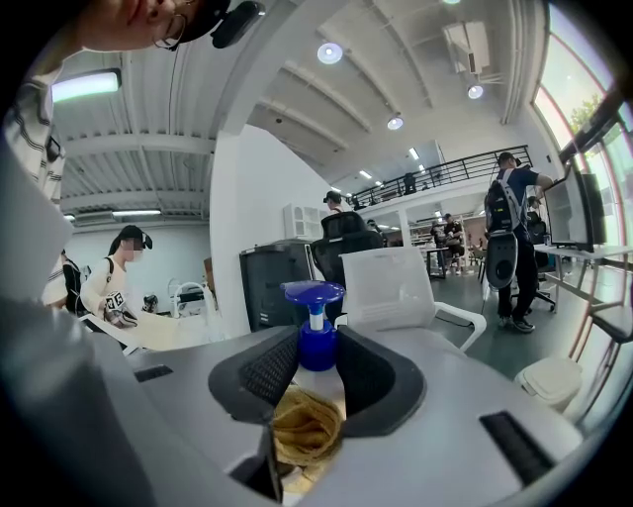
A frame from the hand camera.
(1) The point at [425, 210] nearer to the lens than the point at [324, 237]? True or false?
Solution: false
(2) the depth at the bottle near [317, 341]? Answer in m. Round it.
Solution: 0.1 m
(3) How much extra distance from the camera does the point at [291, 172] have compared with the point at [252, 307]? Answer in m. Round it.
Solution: 1.6 m
